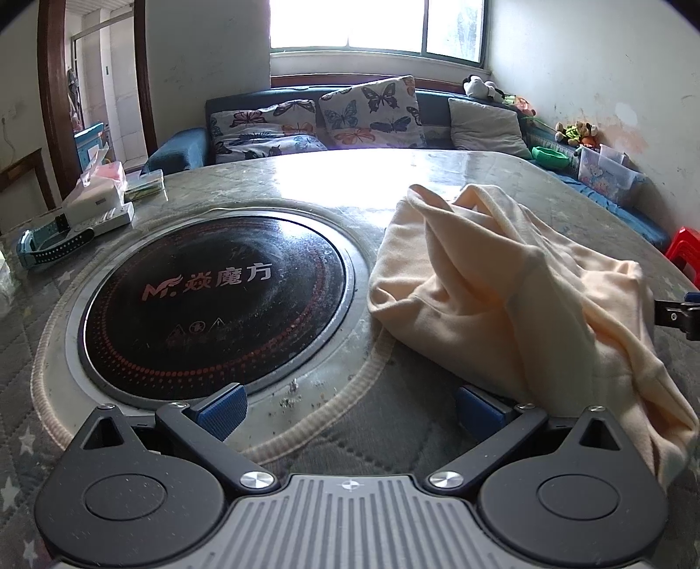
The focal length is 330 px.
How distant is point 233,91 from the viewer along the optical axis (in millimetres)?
1514

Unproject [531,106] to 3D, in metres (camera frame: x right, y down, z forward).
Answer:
(1.452, -1.615, 1.915)

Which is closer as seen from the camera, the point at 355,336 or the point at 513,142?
the point at 355,336

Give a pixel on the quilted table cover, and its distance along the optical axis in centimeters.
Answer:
(359, 420), 14.9 centimeters

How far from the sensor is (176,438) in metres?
0.074

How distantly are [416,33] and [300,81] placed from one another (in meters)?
1.202

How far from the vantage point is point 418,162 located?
489 mm

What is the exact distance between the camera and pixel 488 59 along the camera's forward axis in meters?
2.120

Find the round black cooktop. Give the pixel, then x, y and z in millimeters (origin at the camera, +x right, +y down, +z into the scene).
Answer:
(215, 297), at (-100, -8, 227)

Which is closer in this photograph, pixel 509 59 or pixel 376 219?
pixel 376 219

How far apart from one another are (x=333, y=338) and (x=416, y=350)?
0.052m

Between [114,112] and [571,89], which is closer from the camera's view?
[571,89]

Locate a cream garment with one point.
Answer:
[503,280]

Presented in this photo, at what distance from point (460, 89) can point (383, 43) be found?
2.434 feet

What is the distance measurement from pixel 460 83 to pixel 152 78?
7.910 feet

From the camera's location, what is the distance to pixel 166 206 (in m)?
0.364

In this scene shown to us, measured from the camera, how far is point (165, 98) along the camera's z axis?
1377 millimetres

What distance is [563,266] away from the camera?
0.700ft

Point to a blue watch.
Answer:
(48, 245)

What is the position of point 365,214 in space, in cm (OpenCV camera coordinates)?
(1.6, -9.8, 33.0)

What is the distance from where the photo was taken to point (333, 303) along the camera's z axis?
220 millimetres
